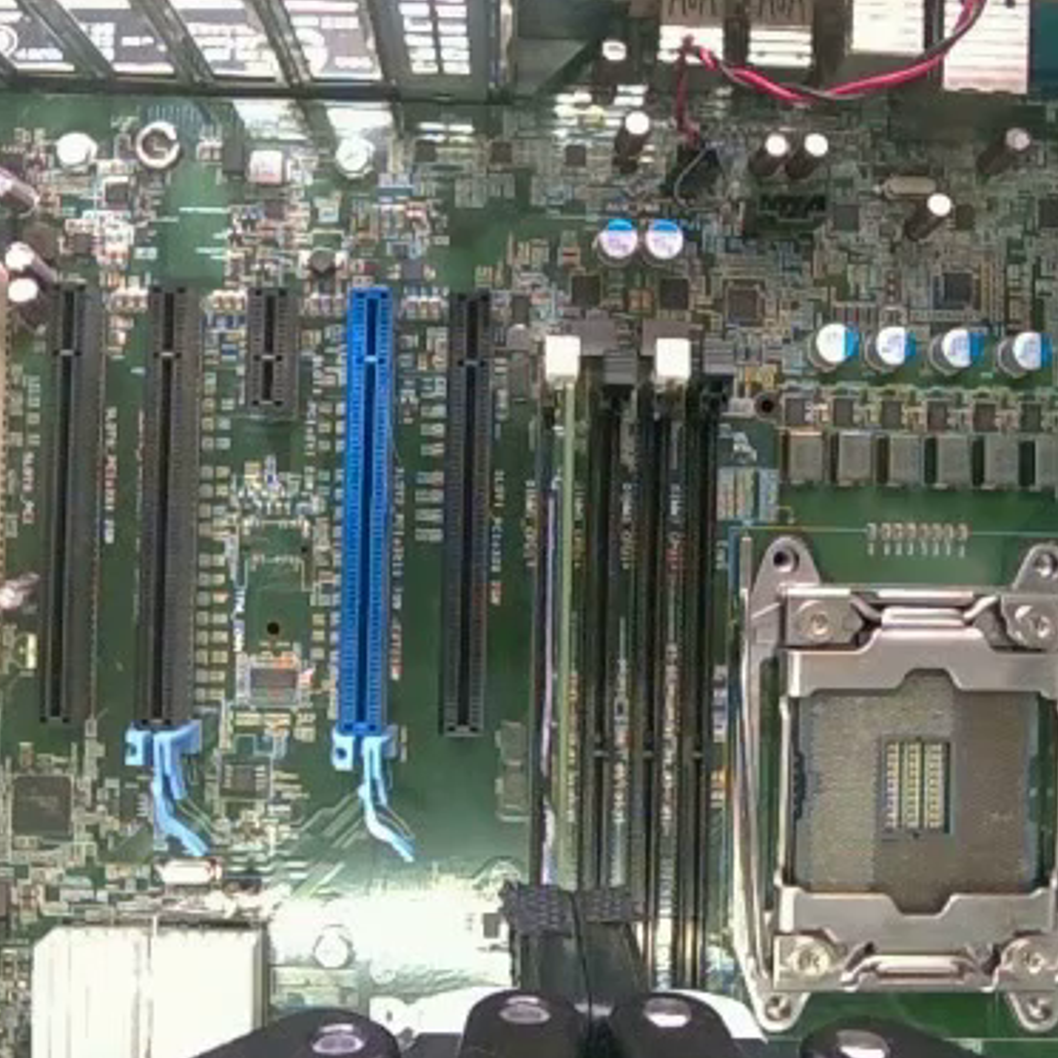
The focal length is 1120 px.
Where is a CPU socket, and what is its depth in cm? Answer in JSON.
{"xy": [920, 846], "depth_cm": 23.5}
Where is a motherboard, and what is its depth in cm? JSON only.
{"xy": [740, 513], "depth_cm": 23.8}
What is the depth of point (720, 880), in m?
0.236
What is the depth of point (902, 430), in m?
0.239
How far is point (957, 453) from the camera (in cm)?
23.4
